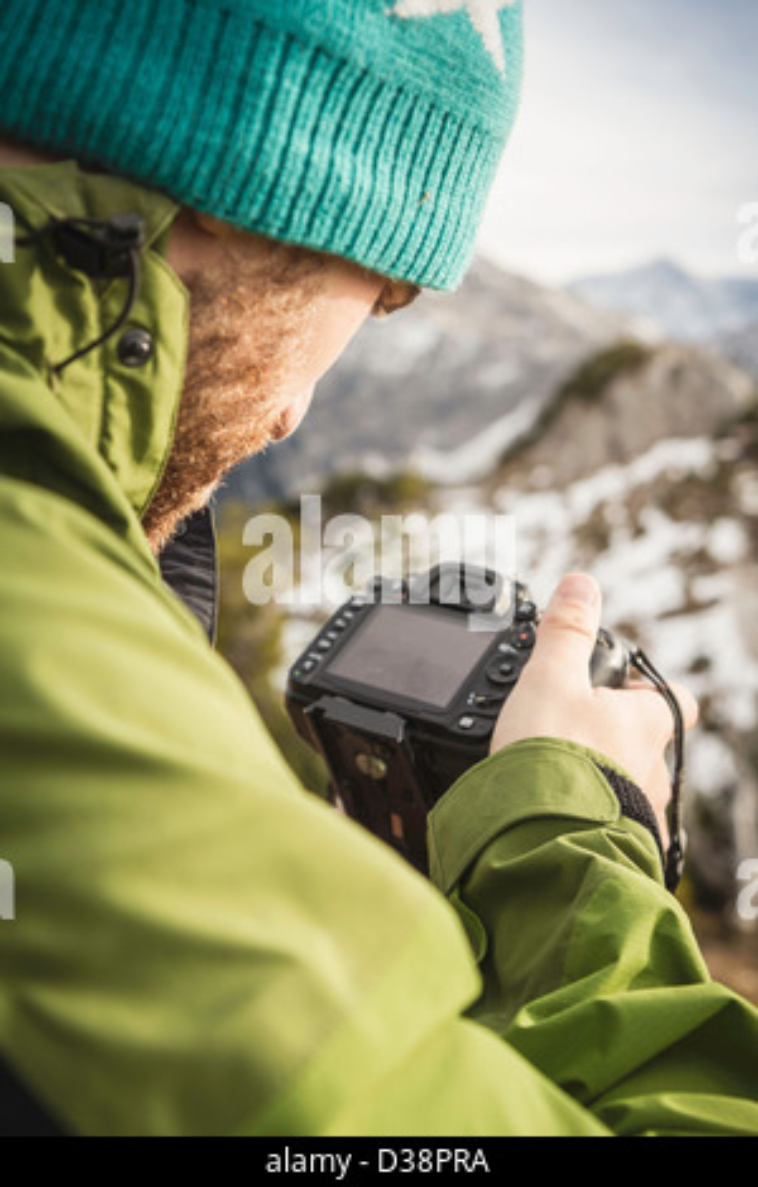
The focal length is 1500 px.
Distance of the jacket cuff from camera < 50 cm? Return a boolean.
Answer: False
Range to the black dslr camera (cm)?
Answer: 82.3
Camera-to-camera strap @ <675, 769> range (cm)?
Answer: 84.4
Is the point at <185, 71> at less than 110 cm from the camera? Return a boolean.
Answer: True
